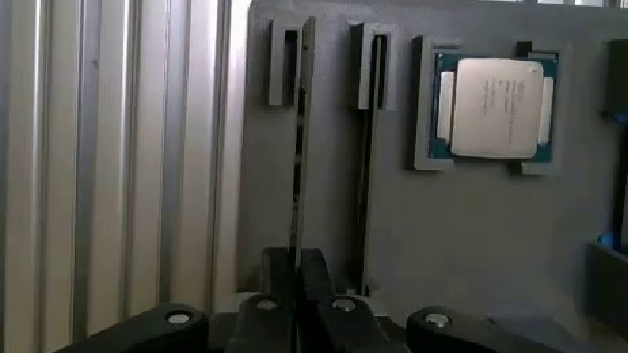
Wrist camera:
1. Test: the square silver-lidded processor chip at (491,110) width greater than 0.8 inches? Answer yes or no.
yes
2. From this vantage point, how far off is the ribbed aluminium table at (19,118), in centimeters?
That's 24.1 centimeters.
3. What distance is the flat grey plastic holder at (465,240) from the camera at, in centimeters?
Around 24.1 centimeters.
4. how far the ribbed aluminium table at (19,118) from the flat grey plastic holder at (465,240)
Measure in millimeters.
Roughly 210 millimeters in a straight line.
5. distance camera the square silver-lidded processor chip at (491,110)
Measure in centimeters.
22.4 centimeters, roughly.
